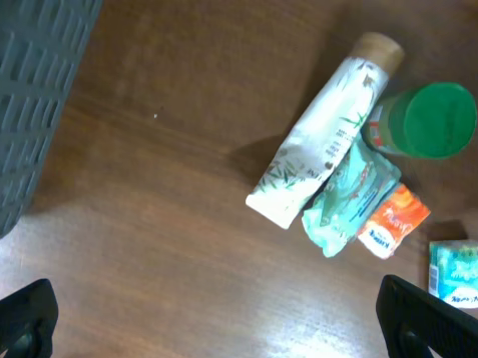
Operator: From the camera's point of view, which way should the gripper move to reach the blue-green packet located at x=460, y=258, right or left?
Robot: right
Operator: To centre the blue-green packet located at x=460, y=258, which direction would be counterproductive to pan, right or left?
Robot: left
